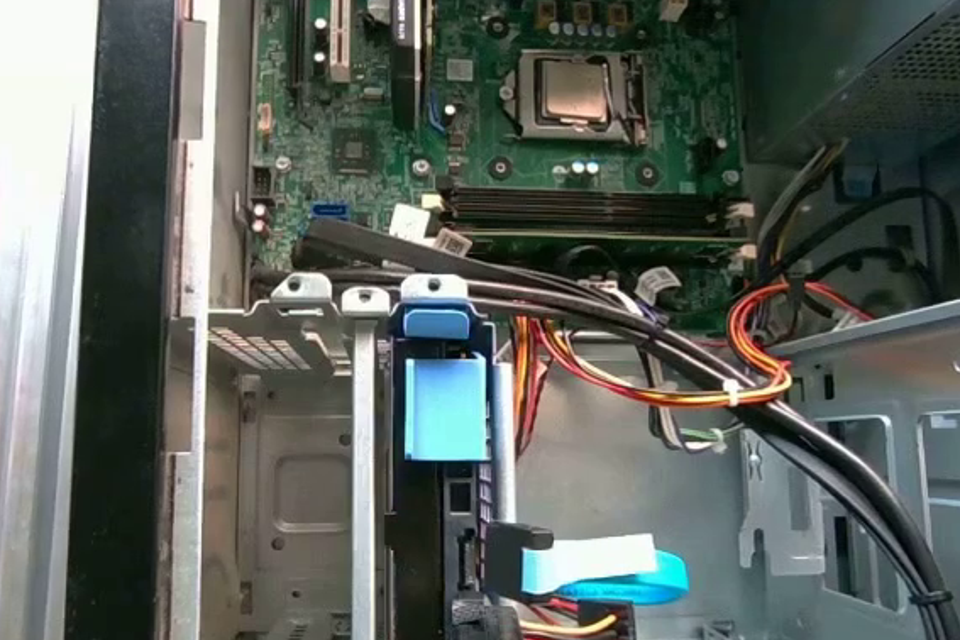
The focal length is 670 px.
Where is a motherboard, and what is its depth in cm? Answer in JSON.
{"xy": [540, 102], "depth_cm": 33.8}
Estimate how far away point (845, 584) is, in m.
0.335
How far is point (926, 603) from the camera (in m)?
0.205
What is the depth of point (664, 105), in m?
0.349
